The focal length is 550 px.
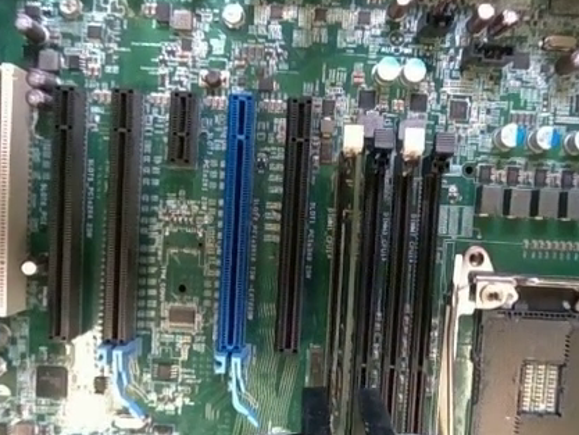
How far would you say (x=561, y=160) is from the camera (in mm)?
198

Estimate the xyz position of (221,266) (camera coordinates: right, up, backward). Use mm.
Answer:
(-24, -17, -194)

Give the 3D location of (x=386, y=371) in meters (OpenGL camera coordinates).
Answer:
(0.036, -0.056, -0.196)

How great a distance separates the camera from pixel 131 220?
0.635 feet

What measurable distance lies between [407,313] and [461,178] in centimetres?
5.3

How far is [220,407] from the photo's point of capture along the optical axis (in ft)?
0.650

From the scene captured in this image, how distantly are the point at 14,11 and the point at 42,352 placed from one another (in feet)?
0.400

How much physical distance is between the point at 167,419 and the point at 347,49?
14.9 cm

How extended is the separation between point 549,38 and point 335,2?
3.04 inches

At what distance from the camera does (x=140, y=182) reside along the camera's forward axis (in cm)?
19.7

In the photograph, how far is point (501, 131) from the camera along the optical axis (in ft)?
0.624

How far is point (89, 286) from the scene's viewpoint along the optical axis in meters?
0.197

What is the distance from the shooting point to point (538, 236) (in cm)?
19.8

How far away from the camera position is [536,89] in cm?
19.8

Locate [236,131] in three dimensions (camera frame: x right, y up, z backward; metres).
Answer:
(-0.018, 0.029, -0.189)

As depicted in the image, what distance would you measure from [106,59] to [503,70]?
0.142 meters

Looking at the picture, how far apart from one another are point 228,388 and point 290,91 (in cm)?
11.0

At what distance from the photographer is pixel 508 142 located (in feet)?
0.622
